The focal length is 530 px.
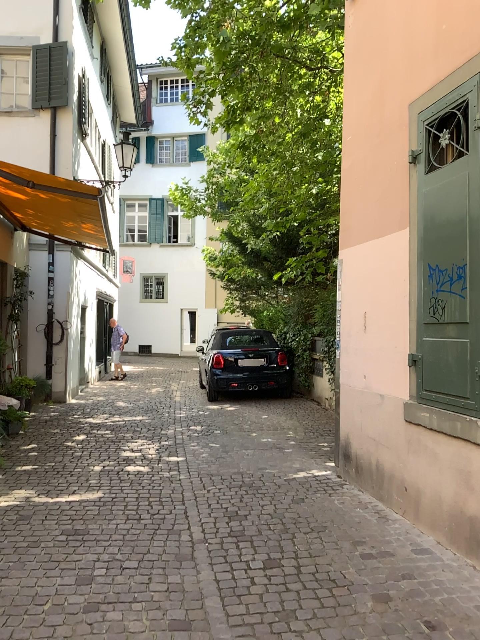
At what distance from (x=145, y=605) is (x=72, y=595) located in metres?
0.40

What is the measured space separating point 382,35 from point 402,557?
13.3 ft

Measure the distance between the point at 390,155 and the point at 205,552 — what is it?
10.7ft

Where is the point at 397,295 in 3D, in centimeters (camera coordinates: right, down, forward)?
(121, -18, 413)

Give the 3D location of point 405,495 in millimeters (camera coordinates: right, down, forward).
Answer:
(1212, 1307, 3947)

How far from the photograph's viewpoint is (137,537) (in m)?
3.58

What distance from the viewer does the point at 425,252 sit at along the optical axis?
369 centimetres

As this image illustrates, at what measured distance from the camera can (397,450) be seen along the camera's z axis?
4094 mm

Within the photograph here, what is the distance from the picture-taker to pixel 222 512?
161 inches

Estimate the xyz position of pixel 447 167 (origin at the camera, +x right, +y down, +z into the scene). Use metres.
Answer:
(1.36, -0.99, 3.52)

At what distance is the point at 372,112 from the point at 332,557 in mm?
3553

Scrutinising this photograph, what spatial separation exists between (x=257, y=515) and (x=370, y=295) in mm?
2045

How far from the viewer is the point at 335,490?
461cm

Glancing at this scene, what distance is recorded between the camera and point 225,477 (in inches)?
195

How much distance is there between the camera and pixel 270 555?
3.36 metres

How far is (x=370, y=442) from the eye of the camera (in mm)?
4551

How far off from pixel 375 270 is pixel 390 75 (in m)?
1.57

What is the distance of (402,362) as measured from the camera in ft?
13.3
